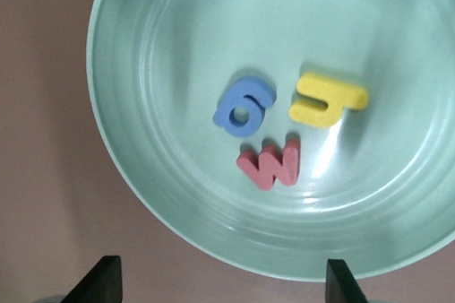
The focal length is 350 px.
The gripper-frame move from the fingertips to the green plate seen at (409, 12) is 3.1 inches right, 4.7 inches up and 0.4 inches back.
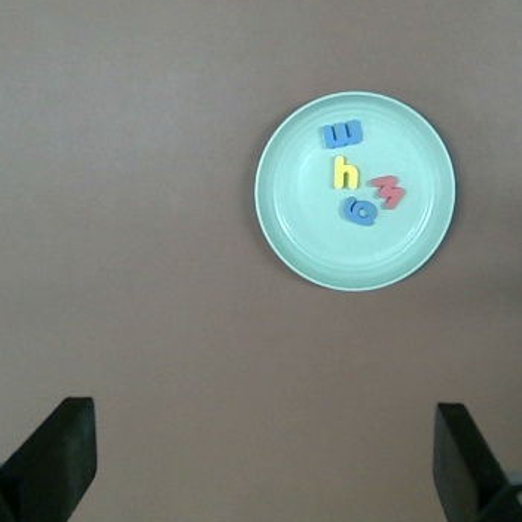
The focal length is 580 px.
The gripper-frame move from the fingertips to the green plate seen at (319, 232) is 1.1 inches right, 0.1 inches up and 17.3 inches forward.
